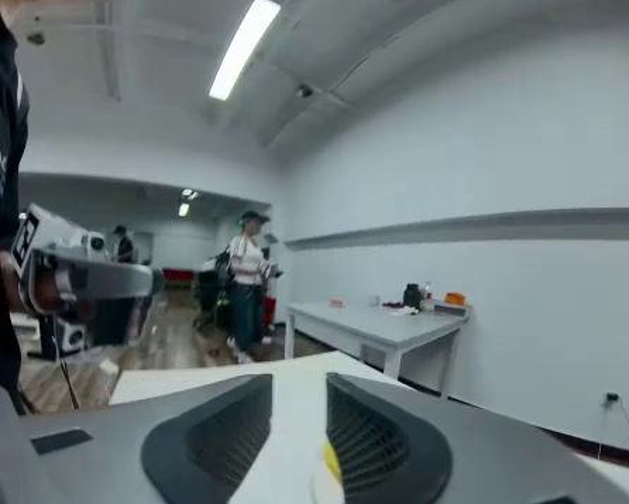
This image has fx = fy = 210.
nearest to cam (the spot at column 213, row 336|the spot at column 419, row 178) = the spot at column 419, row 178
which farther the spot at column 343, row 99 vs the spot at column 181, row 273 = the spot at column 181, row 273
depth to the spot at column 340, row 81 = 1.95 m
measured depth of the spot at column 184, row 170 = 2.68 m
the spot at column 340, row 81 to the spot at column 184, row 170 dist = 2.37 m
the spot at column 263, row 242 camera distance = 3.97 m
